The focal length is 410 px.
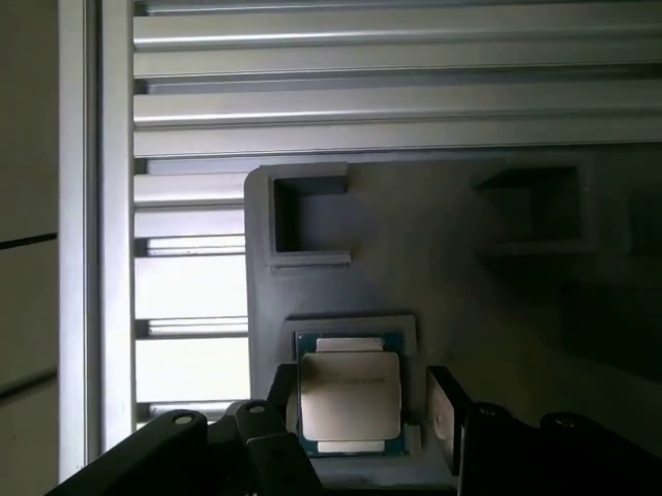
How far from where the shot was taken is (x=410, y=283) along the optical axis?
7.44 inches

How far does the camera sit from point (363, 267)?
0.189m

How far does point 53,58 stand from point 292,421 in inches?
51.09

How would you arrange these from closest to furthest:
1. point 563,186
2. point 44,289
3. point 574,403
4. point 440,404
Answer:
1. point 440,404
2. point 563,186
3. point 574,403
4. point 44,289

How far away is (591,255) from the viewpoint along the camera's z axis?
0.622ft

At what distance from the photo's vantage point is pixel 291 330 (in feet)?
0.585

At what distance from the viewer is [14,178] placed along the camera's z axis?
1.040 metres

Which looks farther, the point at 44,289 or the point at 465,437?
the point at 44,289

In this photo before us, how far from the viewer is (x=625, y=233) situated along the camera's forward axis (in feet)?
0.623

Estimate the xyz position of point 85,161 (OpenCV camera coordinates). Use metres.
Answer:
(-0.121, -0.045, 0.198)

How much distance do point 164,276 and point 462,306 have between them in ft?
0.465

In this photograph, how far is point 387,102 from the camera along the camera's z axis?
20.0 cm

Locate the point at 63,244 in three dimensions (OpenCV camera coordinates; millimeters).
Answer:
(-129, -4, 195)

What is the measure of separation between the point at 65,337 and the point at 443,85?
0.725 ft

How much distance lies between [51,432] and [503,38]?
1252 millimetres

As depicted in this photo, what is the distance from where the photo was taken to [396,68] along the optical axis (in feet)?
0.658

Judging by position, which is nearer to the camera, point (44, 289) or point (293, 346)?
point (293, 346)

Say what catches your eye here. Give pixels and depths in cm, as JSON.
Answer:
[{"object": "chip", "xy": [351, 395], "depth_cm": 17.3}, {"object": "slatted table", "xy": [362, 103], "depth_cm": 20.0}, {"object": "grey plate", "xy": [465, 280], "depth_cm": 18.9}]
